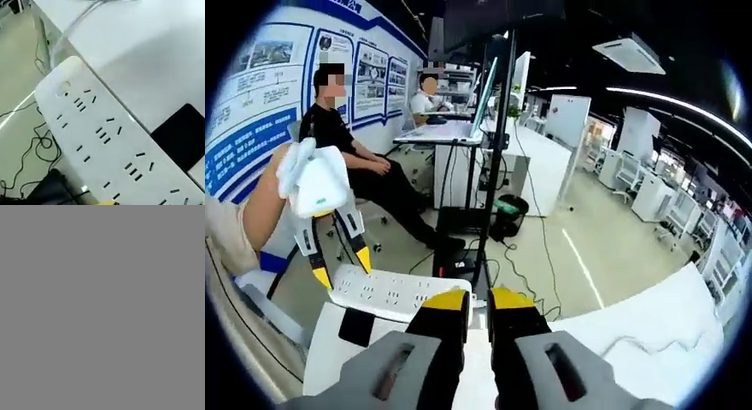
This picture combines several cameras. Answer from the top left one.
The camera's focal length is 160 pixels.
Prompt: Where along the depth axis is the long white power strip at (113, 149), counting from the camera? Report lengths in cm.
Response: 13.4 cm

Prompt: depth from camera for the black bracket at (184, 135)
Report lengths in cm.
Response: 13.5 cm

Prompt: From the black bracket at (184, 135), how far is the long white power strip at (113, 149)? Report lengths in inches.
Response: 2.7 in

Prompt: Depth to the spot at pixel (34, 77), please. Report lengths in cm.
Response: 135.8 cm

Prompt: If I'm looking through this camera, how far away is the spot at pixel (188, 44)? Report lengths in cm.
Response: 19.2 cm

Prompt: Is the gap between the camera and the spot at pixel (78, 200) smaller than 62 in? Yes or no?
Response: Yes

